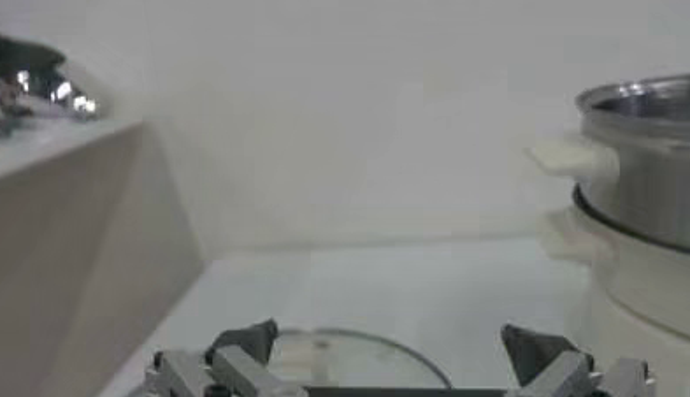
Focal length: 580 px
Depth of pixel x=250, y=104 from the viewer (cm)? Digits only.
78.2
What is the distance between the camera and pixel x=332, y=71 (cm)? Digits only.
75.4
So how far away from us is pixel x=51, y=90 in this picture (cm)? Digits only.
75.1
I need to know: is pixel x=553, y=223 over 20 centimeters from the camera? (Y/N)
Y
